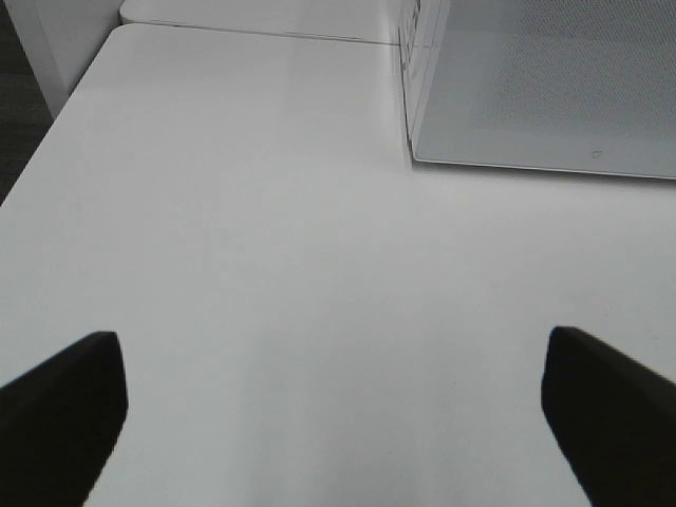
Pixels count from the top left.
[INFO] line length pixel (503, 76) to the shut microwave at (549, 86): 4.2 cm
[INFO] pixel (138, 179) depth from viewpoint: 49.2 cm
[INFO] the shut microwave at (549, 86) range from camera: 45.0 cm
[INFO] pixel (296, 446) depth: 33.6 cm
